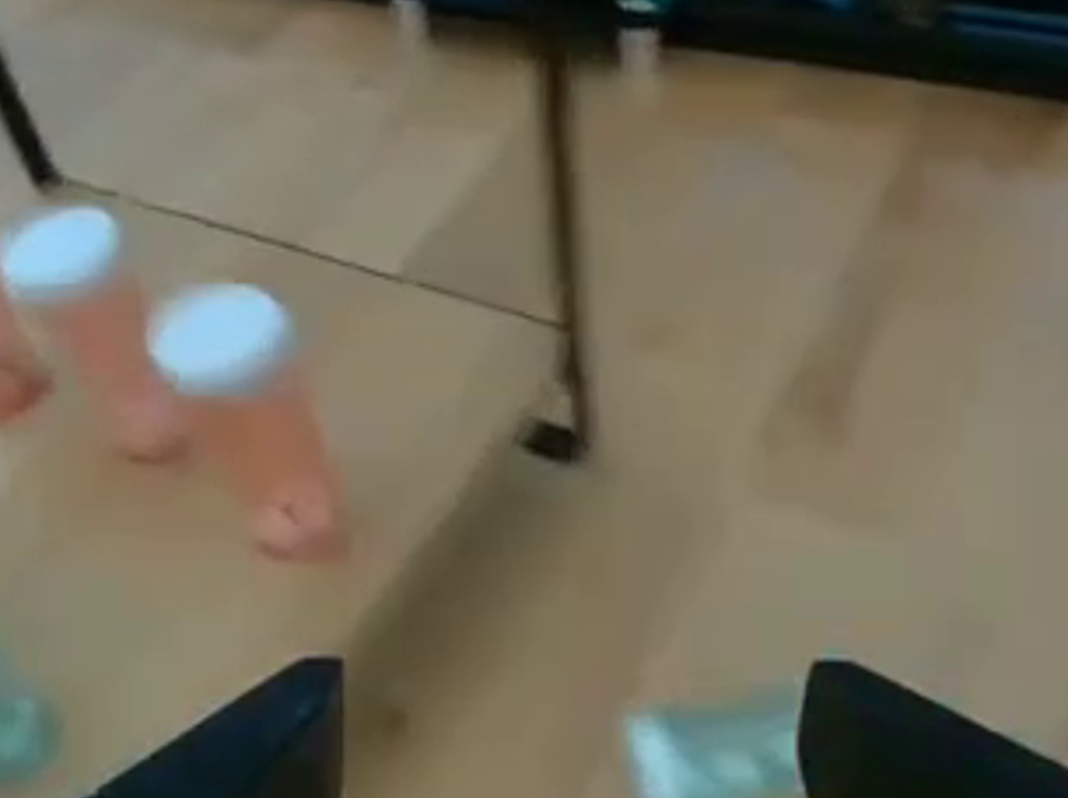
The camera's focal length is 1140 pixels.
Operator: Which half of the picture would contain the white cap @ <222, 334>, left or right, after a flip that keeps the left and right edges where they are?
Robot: left
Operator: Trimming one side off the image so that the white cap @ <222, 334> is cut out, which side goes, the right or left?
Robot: left
